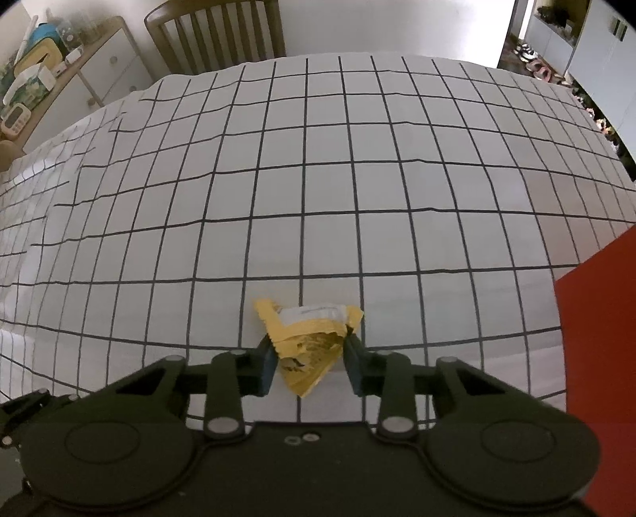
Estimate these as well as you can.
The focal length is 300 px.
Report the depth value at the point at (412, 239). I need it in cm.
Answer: 19.3
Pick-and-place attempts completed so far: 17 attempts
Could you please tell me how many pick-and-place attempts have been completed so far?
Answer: 17 attempts
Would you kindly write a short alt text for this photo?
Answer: A black gripper holds a small yellow packet above a white tablecloth with a dark grid pattern.
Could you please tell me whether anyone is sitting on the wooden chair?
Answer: No, nobody is.
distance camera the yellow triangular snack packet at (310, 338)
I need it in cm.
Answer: 13.0
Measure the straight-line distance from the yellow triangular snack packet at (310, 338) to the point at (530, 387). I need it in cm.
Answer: 15.4
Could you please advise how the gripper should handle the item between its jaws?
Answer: Please hold it with a gentle, steady squeeze so that the wrapper isn't crushed or torn.
